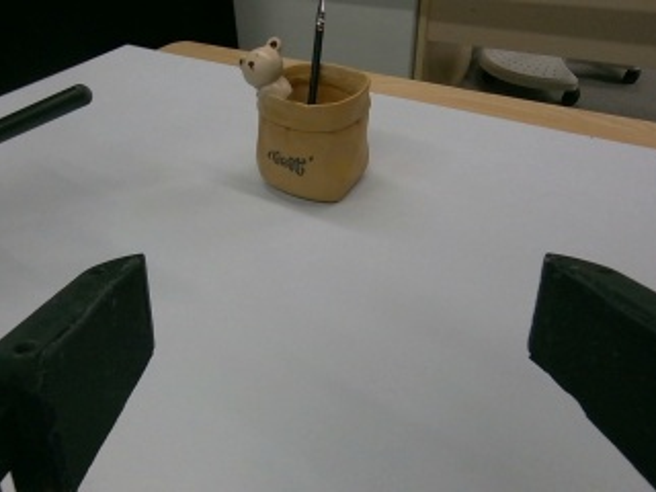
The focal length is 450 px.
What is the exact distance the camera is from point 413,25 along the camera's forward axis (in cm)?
142.0

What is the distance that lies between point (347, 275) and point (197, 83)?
1.175ft

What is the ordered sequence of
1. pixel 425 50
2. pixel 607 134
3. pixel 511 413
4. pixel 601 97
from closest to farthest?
pixel 511 413 → pixel 607 134 → pixel 425 50 → pixel 601 97

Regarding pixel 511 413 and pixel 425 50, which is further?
pixel 425 50

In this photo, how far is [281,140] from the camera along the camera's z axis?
0.302m

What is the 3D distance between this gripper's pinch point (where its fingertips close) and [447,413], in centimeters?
12.8

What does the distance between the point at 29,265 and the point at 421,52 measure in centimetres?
144.4

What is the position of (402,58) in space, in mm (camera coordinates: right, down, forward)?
(246, -623, 1494)

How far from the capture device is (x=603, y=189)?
0.330 m

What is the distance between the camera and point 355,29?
1.501 metres

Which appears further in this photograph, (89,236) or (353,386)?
(89,236)

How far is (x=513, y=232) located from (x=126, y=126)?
369mm

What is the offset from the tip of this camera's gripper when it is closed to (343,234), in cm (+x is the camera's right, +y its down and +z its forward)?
(0.8, -1.4, 18.8)

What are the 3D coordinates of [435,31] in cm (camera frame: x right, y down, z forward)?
(34.1, -68.4, 144.0)

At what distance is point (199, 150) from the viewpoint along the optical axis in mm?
393

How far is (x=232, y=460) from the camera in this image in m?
0.191

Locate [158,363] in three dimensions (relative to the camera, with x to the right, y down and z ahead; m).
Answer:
(-0.089, 0.062, 0.228)

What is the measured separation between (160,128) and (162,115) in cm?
2.8

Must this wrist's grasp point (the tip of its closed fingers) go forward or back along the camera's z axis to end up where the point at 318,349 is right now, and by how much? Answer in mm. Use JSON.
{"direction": "forward", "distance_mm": 121}

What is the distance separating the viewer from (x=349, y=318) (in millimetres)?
248

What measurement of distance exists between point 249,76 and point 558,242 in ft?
0.733

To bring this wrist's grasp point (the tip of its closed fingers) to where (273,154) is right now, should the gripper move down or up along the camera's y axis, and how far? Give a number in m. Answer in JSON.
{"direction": "up", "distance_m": 0.071}

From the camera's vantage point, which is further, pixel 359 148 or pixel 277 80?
pixel 359 148

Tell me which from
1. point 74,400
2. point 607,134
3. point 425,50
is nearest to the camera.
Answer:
point 74,400

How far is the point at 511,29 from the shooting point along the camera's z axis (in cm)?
134.3

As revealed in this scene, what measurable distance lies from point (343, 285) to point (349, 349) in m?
0.045

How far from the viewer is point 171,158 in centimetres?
38.4
